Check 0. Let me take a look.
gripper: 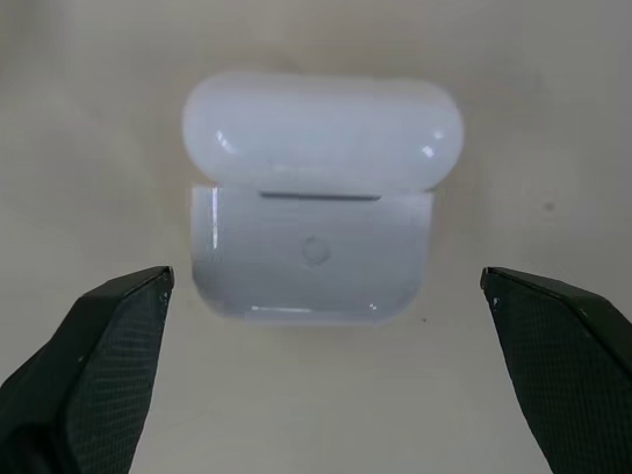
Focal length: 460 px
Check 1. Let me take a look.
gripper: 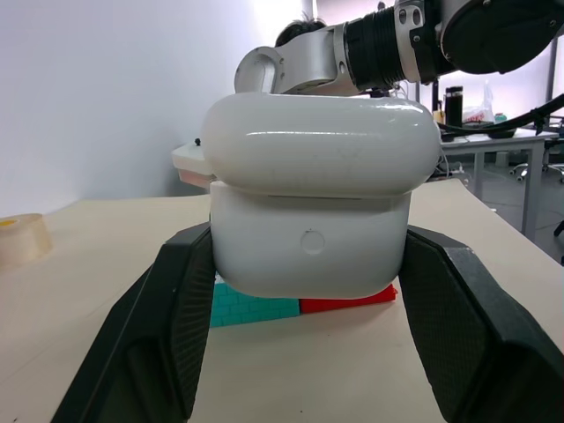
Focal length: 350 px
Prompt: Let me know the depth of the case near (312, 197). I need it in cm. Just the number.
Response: 8.3

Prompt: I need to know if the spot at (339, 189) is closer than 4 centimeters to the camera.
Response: No.

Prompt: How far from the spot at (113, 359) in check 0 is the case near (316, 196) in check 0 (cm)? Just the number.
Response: 4.8

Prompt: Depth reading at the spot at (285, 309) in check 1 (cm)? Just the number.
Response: 29.1

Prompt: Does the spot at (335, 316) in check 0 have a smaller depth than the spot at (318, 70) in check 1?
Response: Yes.

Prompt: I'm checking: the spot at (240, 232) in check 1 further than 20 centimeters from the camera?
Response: No.

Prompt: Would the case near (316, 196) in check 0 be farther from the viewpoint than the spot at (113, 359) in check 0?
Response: Yes.

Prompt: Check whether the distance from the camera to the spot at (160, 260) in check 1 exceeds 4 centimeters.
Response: Yes.

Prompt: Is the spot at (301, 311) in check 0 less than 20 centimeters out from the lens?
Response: Yes.

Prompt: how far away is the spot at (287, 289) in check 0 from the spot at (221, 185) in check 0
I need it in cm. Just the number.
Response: 2.6

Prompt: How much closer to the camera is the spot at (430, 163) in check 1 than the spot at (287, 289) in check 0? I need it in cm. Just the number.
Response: 2.1

